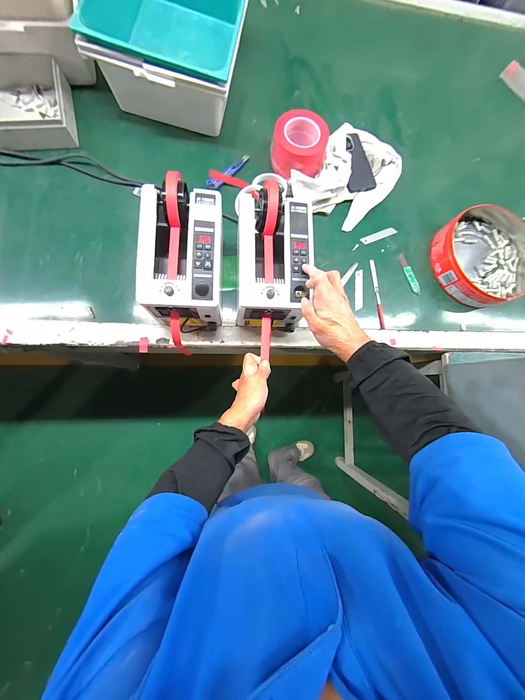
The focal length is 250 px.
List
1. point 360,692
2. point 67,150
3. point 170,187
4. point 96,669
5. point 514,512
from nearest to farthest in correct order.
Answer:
point 360,692, point 96,669, point 514,512, point 170,187, point 67,150

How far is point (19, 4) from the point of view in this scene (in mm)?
457

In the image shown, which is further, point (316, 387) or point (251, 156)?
point (316, 387)

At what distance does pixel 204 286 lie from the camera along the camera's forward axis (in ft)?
1.369

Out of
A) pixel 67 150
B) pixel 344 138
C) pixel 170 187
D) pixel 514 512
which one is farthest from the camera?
pixel 344 138

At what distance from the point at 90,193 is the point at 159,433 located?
3.402 feet

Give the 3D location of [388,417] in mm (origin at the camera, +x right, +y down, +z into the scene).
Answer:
(165, 89, 326)

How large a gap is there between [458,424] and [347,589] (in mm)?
201

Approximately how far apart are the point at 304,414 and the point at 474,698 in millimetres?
1142

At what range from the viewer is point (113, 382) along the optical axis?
1.184m

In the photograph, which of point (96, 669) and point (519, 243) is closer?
point (96, 669)

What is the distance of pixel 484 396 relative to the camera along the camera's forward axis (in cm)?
51.2

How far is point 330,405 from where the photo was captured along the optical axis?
128.0 cm

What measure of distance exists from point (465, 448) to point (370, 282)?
0.448m

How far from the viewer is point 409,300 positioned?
2.030 feet

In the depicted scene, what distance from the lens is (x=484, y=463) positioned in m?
0.247

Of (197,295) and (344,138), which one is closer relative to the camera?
(197,295)

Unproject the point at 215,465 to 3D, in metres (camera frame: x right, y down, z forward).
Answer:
(-0.065, 0.161, 0.346)

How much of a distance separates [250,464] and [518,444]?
0.826 m

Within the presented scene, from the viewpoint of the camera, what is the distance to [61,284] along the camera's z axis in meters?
0.522

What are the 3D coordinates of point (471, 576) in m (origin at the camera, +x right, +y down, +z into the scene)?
(0.162, 0.176, 0.193)

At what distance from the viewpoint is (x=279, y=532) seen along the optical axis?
268 mm

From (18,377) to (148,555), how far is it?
132.2 centimetres
